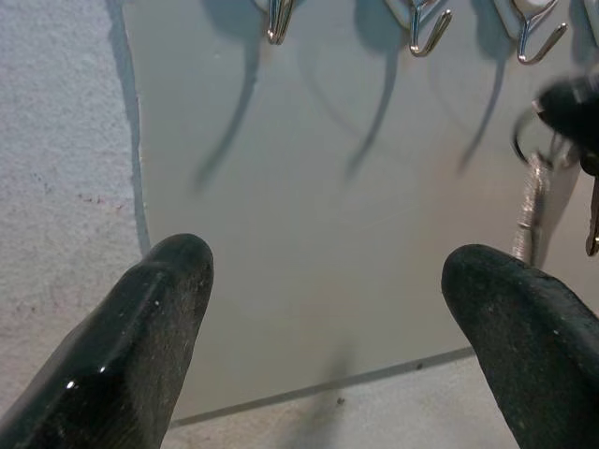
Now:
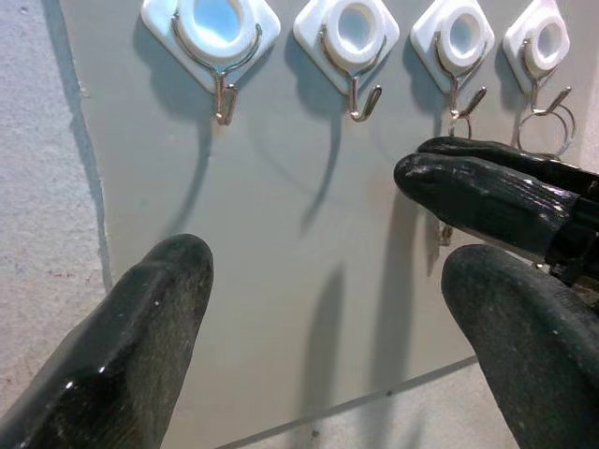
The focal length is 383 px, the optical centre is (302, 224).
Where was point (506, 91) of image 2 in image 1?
[578, 41]
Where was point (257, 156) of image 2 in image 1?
[306, 89]
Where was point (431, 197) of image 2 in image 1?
moved
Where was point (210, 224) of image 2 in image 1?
[250, 160]
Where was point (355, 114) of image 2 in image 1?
[415, 48]
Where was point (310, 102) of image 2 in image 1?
[366, 33]
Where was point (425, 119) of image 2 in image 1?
[488, 65]
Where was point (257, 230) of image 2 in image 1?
[300, 172]
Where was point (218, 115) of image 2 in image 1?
[269, 33]
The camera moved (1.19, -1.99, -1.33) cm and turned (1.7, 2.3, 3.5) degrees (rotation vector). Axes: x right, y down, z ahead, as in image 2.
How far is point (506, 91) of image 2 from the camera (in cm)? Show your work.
Match in image 1: (578, 41)
Lens distortion: small
Corrected for the turn = (578, 41) rotated by (-1.7, -2.3, -3.5) degrees = (541, 44)
Shift in y = 44 − 91 = -47 px
Pixels from centre = 44 − 224 = -180 px
Depth = (focal length × move down − pixels from centre × move ahead) ÷ shift = (383 × (-1.99) − (-180) × (-1.33)) ÷ (-47) = (-762.17 − 239.4) ÷ (-47) = -1001.57 ÷ (-47) = 21.3 cm
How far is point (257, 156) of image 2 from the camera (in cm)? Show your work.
Match in image 1: (306, 89)
Lens distortion: small
Corrected for the turn = (306, 89) rotated by (-1.7, -2.3, -3.5) degrees = (283, 102)
Shift in y = 102 − 156 = -54 px
Pixels from centre = 102 − 224 = -122 px
Depth = (focal length × move down − pixels from centre × move ahead) ÷ shift = (383 × (-1.99) − (-122) × (-1.33)) ÷ (-54) = (-762.17 − 162.26) ÷ (-54) = -924.43 ÷ (-54) = 17.1 cm
